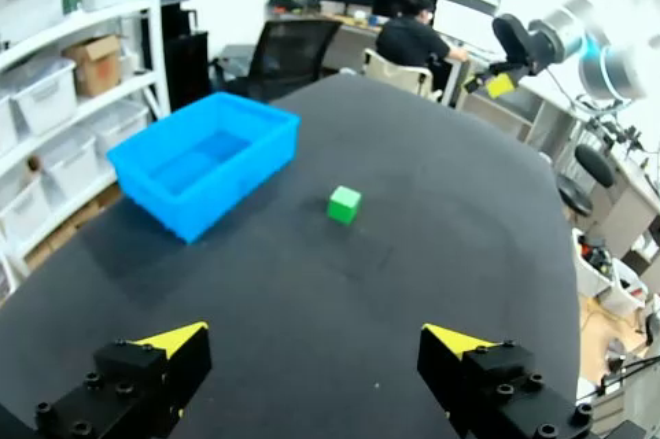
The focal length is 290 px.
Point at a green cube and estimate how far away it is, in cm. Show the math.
Position in the image: (346, 200)
Edge pixels: (337, 219), (350, 189)
Size in pixels = √((350 − 337)² + (219 − 189)²) = 33 px
True size ≈ 4.1 cm
Distance = focal length × true size ÷ size in pixels = 290 × 4.1 ÷ 33 = 36.0 cm
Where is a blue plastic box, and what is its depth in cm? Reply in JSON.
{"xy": [194, 163], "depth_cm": 40.6}
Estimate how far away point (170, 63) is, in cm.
131.8
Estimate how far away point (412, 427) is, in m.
0.20
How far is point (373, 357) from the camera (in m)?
0.24
